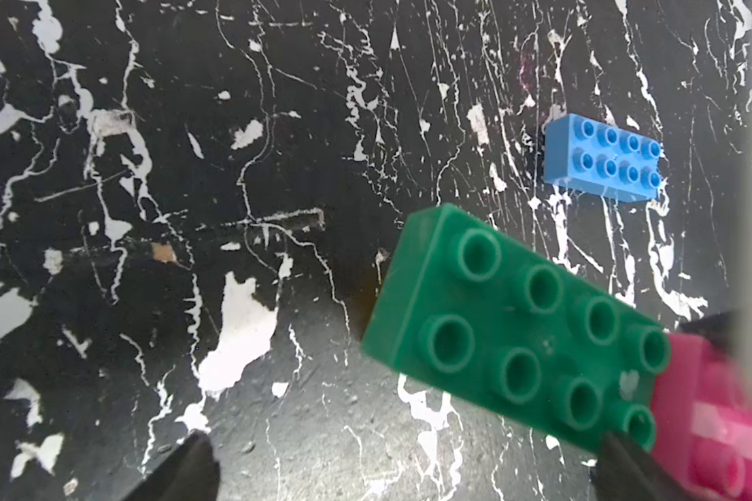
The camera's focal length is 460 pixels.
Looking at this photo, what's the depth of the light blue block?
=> 23.7 centimetres.
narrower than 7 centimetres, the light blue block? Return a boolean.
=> True
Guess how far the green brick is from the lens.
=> 8.7 centimetres.
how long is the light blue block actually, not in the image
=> 6.5 centimetres.
